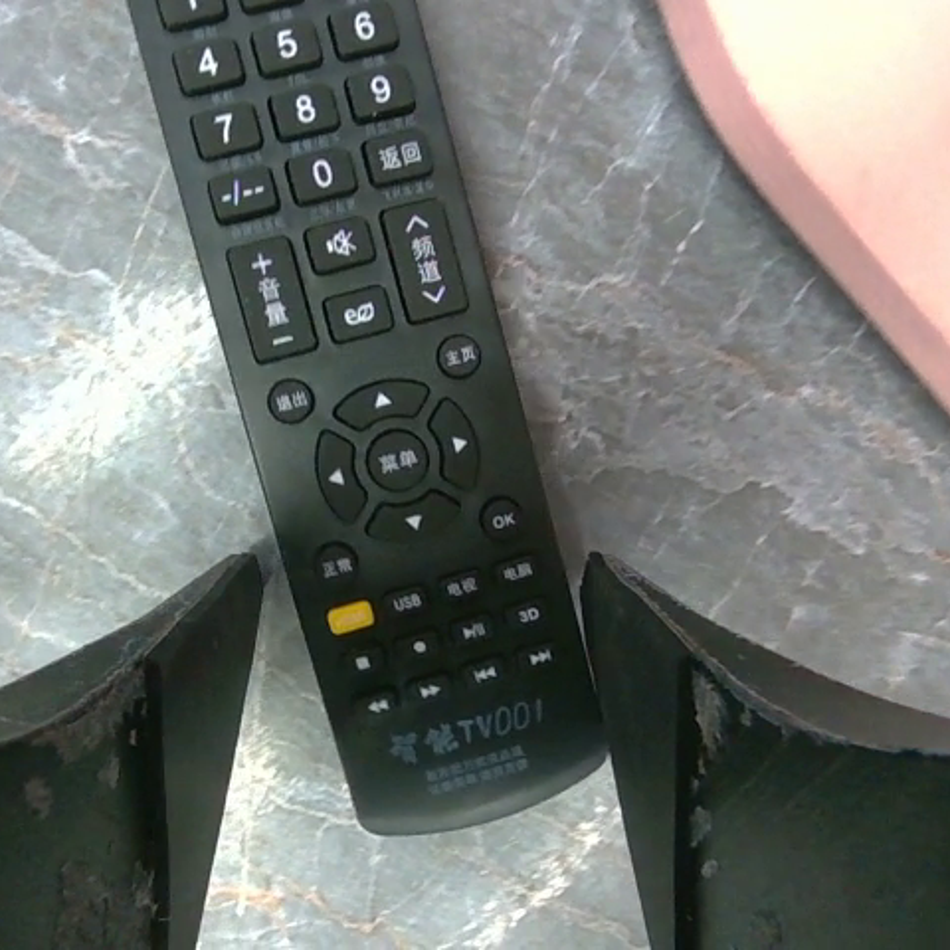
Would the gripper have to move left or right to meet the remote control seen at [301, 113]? Aligning the TCP with the remote control seen at [301, 113] requires a shift to the left.
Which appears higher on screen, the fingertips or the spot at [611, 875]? In the camera image, the fingertips appear higher than the spot at [611, 875].
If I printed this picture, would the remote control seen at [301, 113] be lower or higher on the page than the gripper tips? The remote control seen at [301, 113] is higher in the picture.
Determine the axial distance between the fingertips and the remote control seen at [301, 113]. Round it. Only counting the approach direction, the remote control seen at [301, 113] is forward of the fingertip plane by 5 cm.
